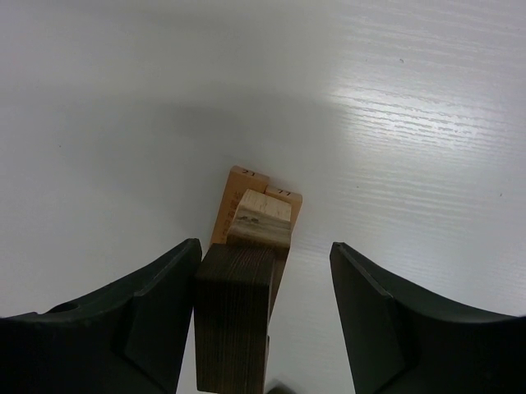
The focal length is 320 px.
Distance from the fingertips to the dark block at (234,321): 3.6 centimetres.
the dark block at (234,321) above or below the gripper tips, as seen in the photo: Below.
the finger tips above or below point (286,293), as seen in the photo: Above.
